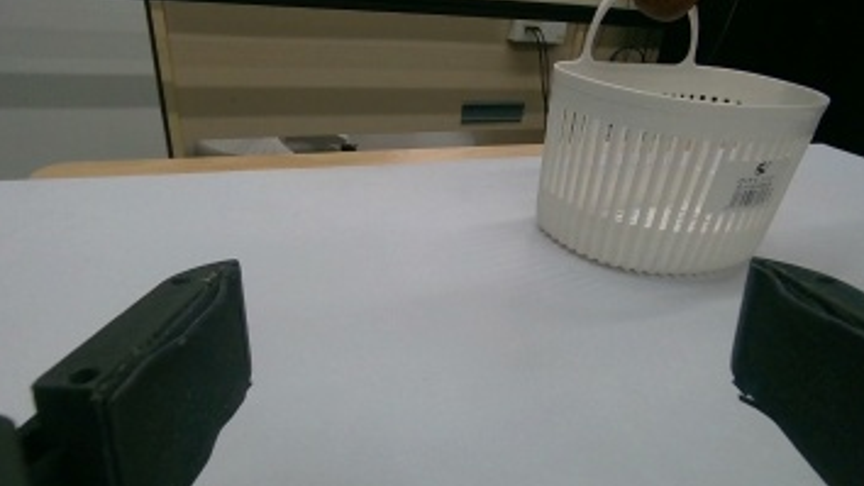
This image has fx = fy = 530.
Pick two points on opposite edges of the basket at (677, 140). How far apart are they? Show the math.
Real size ≈ 14.5 cm
Edge pixels: (552, 80), (770, 216)
Size in the image = √((770 − 552)² + (216 − 80)²) = 257 px
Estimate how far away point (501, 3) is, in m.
1.142
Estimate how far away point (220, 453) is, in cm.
17.4
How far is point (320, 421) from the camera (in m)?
0.190
